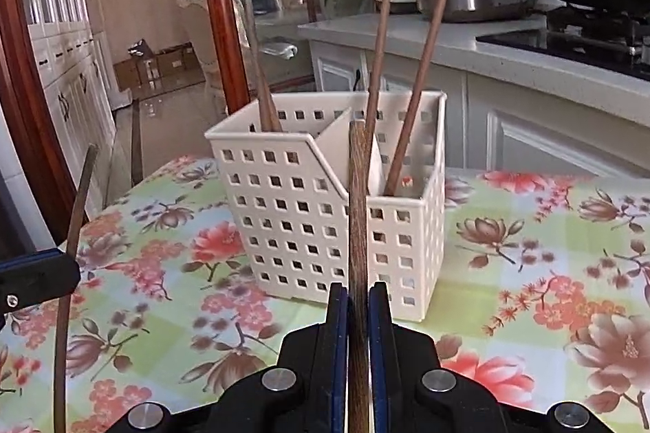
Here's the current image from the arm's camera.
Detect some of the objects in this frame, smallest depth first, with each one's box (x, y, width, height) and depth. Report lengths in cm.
white plastic basket: [205, 91, 241, 231]; 27.6 cm
cardboard box: [113, 58, 28, 33]; 479.1 cm
cardboard box: [155, 47, 30, 31]; 515.6 cm

